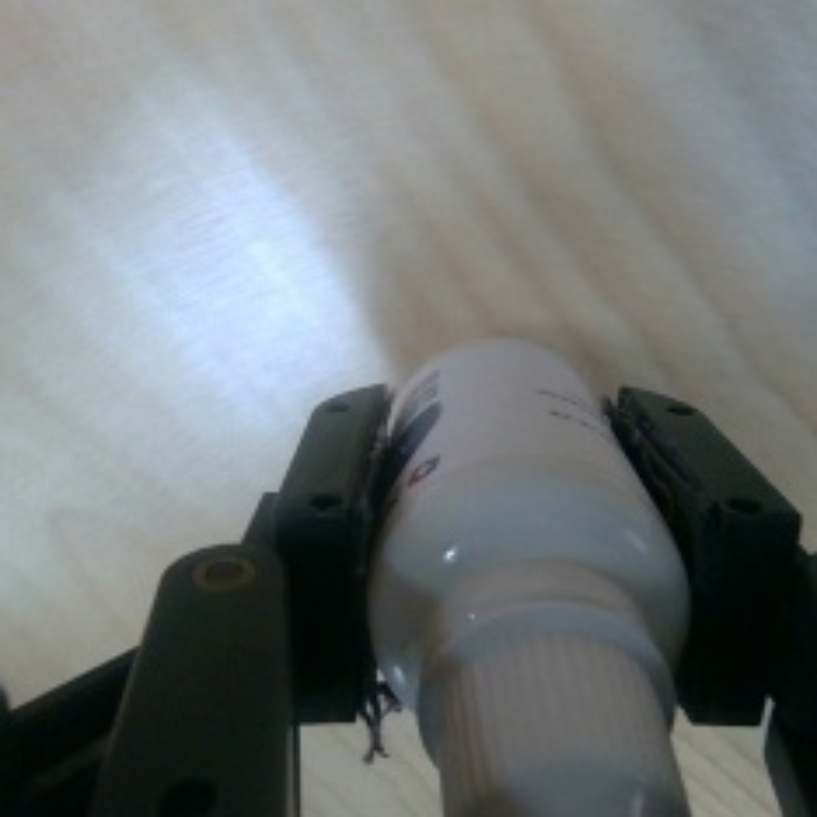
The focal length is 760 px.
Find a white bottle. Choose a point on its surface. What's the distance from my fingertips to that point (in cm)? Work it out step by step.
Where the fingertips would meet: pixel (484, 462), depth ≈ 11.2 cm
White bottle: pixel (525, 574), depth ≈ 6.7 cm
Ahead = object depth - fingertip depth = 6.7 - 11.2 = -4.5 cm
Right of the fingertips ≈ 0.0 cm
Down from the fingertips ≈ 0.7 cm
Straight-line distance = sqrt(ahead^2 + right^2 + down^2) = sqrt((-4.5)^2 + 0.0^2 + 0.7^2) = 4.6 cm
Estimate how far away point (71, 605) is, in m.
0.14
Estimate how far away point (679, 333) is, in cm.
11.9
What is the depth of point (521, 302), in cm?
11.8
